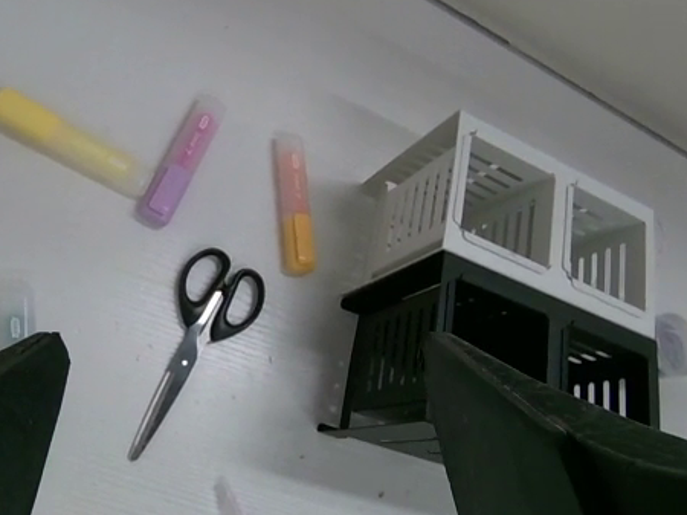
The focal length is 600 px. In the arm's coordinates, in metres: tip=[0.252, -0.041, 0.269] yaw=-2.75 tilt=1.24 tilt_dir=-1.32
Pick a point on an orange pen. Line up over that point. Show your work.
Orange pen: pixel (287, 147)
Going straight down, the gripper lands at: (104, 426)
Gap right in the picture ≈ 0.128 m
Gap up in the picture ≈ 0.222 m
Picture right, in the arm's axes = (cos(yaw), sin(yaw)) = (cos(-2.75), sin(-2.75)) = (-0.924, -0.382)
Picture up, in the arm's axes = (-sin(yaw), cos(yaw)) = (0.382, -0.924)
Move = gap right × picture right + gap up × picture up = 0.128 × (-0.924, -0.382) + 0.222 × (0.382, -0.924) = (-0.033, -0.254) m
New position = tip + move = (0.252, -0.041) + (-0.033, -0.254) = (0.219, -0.295) m
Distance to move = √((-0.033)² + (-0.254)²) = 0.256 m
Lined up to begin with (within 0.02 m)? 0.256 ≥ 0.02, so no
